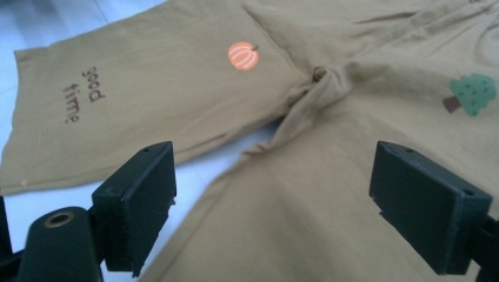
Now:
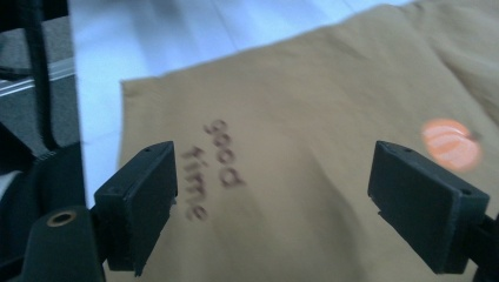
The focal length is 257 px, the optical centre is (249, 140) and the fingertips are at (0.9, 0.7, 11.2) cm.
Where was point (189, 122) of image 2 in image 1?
[70, 72]
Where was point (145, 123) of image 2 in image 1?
[36, 77]
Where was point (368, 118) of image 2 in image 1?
[196, 51]
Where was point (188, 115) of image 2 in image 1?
[69, 67]
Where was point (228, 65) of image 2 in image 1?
[100, 33]
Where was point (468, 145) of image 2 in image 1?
[252, 53]
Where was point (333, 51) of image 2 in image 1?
[174, 14]
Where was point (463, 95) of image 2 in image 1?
[252, 27]
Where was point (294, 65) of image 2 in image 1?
[147, 27]
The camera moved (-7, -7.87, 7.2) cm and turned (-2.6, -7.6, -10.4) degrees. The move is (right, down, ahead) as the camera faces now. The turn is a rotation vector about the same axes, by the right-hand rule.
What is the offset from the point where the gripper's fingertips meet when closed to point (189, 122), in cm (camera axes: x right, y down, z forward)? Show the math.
Match in image 1: (70, 72)
Lens distortion: small
Without the rotation = (70, 72) rotated by (2.6, 7.6, 10.4) degrees = (129, 38)
Parallax in y = 38 - 122 = -84 px
Pixels from centre = 38 - 140 = -102 px
Depth = (focal length * move down - pixels from centre * move ahead) / parallax = (257 * (-7.87) - (-102) * 7.2) / (-84) = (-2022.59 - (-734.4)) / (-84) = -1288.19 / (-84) = 15.3 cm
Right of the camera = (x - centre x) * depth / focal length = (189 - 249) * 15.3 / 257 = -3.6 cm
Down from the camera = (y - centre y) * depth / focal length = (122 - 140) * 15.3 / 257 = -1.1 cm
From the fingertips = (right, down, depth) - fingertips = (-3.6, -1.1, 15.3) - (0.9, 0.7, 11.2) = (-4.5, -1.8, 4.1) cm
Between the fingers? no
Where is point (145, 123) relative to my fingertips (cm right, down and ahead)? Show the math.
Match in image 1: (36, 77)
Lens distortion: small
Without the rotation = (36, 77) rotated by (2.6, 7.6, 10.4) degrees = (100, 39)
Parallax in y = 39 - 123 = -84 px
Pixels from centre = 39 - 140 = -101 px
Depth = (focal length * move down - pixels from centre * move ahead) / parallax = (257 * (-7.87) - (-101) * 7.2) / (-84) = (-2022.59 - (-727.2)) / (-84) = -1295.39 / (-84) = 15.4 cm
Right of the camera = (x - centre x) * depth / focal length = (145 - 249) * 15.4 / 257 = -6.2 cm
Down from the camera = (y - centre y) * depth / focal length = (123 - 140) * 15.4 / 257 = -1.0 cm
From the fingertips = (right, down, depth) - fingertips = (-6.2, -1.0, 15.4) - (0.9, 0.7, 11.2) = (-7.1, -1.7, 4.2) cm
Between the fingers? no
